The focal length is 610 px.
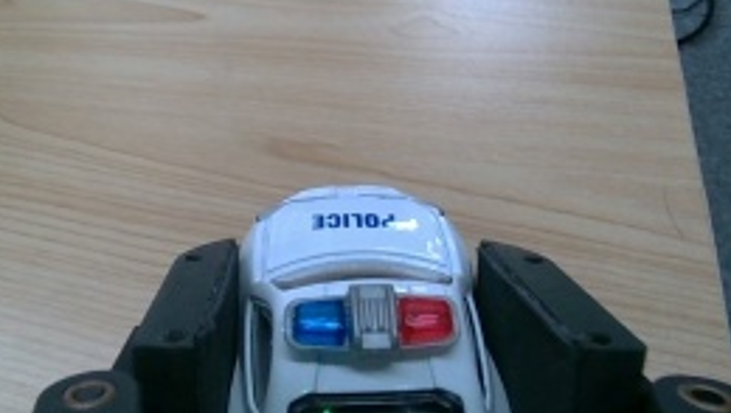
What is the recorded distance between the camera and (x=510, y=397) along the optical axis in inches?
3.45

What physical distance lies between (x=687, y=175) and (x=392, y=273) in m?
0.12

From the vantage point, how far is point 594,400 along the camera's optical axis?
0.240 ft

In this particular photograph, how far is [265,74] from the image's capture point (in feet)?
0.63

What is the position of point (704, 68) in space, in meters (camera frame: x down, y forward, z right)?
(-0.239, 1.161, 0.593)

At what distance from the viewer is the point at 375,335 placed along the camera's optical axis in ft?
0.26

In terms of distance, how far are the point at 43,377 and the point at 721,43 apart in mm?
1330

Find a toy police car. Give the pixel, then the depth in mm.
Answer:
(364, 383), 80 mm

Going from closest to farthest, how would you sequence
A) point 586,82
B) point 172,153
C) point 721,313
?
point 721,313
point 172,153
point 586,82

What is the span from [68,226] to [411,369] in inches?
4.48

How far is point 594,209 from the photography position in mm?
165

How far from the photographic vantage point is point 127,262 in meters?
0.15

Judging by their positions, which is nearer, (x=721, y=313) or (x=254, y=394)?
(x=254, y=394)

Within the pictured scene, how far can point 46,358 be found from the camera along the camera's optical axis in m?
0.13

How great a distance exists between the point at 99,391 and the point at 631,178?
0.15 m

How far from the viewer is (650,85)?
0.19m

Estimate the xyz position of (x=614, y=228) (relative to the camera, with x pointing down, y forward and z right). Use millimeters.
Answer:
(6, 162, 62)

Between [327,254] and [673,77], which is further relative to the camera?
[673,77]
